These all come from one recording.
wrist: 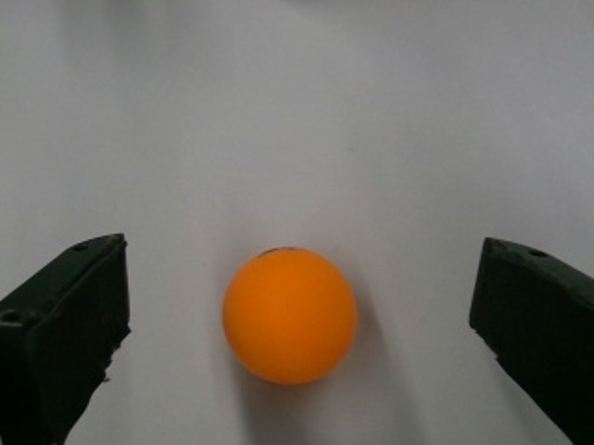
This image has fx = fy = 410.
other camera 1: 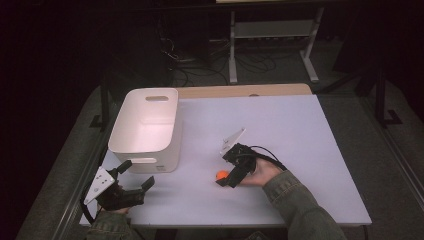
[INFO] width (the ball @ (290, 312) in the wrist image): 39 millimetres
